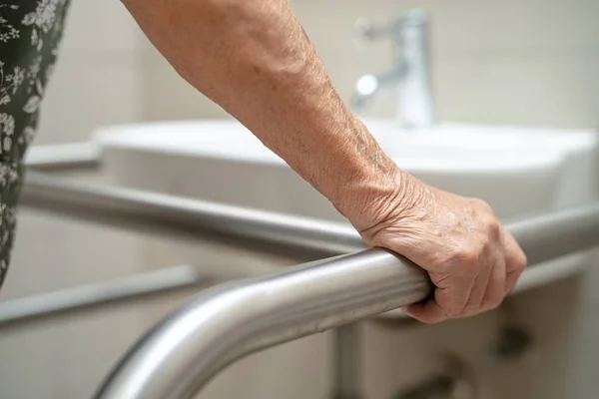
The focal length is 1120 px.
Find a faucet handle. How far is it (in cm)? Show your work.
Location: (389, 27)
Opposite edges: (355, 33), (426, 17)
Size in the image = √((426 - 355)² + (33 - 17)²) = 73 px
True size ≈ 9.1 cm
Distance from the camera = focal length · true size / size in the image = 1120 · 9.1 / 73 = 139.6 cm
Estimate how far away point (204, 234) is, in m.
0.943
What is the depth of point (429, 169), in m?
1.063
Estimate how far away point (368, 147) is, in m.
0.801
